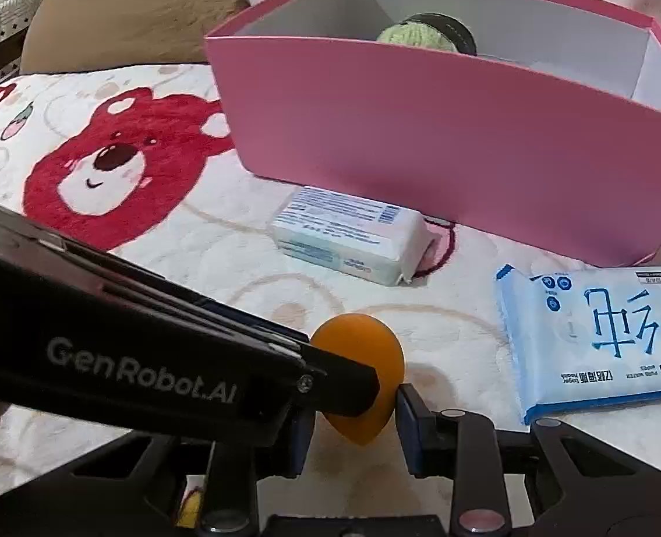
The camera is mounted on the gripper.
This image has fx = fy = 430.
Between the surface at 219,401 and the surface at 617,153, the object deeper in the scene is the surface at 617,153.
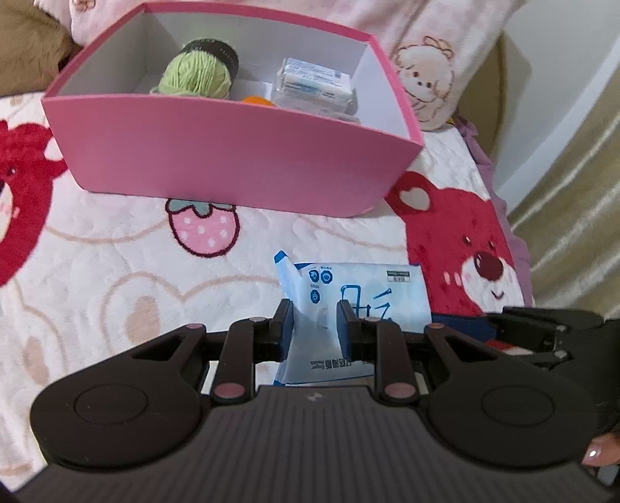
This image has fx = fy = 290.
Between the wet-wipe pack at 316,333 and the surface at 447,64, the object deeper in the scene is the surface at 447,64.
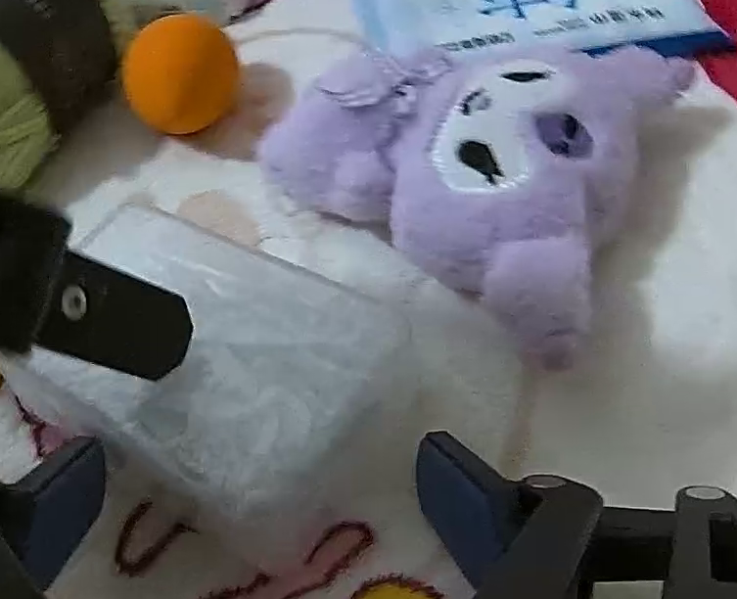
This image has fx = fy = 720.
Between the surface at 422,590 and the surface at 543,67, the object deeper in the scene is the surface at 543,67.
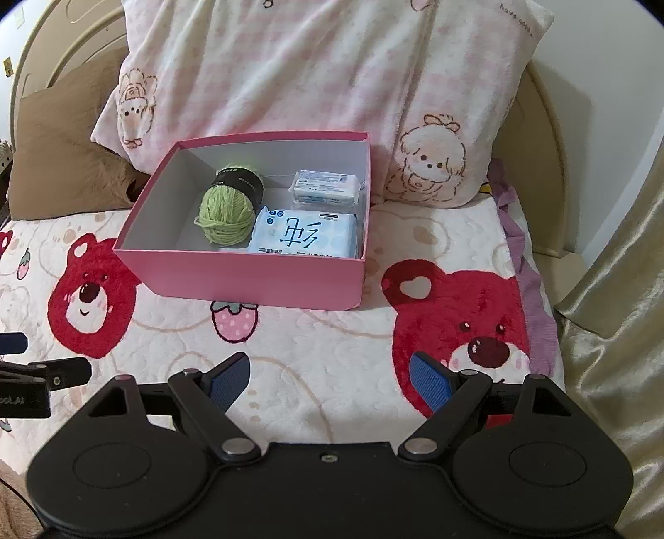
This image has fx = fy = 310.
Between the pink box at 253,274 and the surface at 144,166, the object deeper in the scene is the surface at 144,166.
